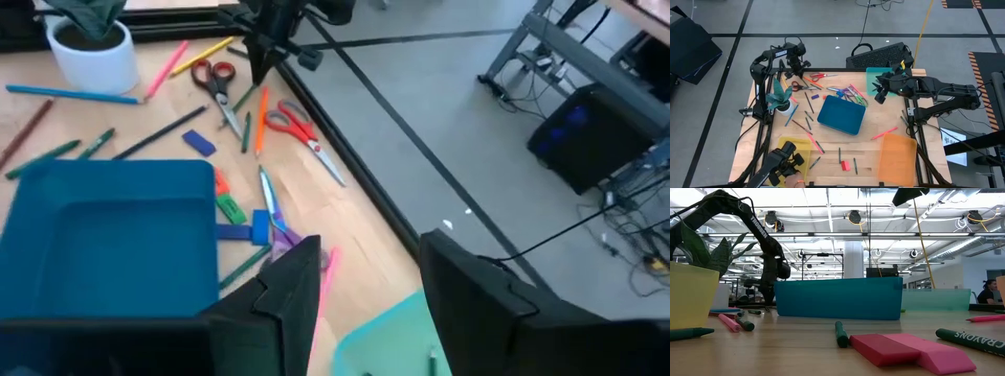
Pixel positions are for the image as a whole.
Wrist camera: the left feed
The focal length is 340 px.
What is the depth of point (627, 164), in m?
1.955
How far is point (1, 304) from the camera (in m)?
0.289
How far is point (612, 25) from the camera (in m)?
2.859
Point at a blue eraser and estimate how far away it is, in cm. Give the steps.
Pixel: (199, 143)
Edge pixels: (184, 133), (213, 153)
Apparent size = sqrt((213 - 184)^2 + (153 - 133)^2) = 35 px
Real size: about 5.3 cm
Depth = focal length * real size / apparent size = 340 * 5.3 / 35 = 51.5 cm
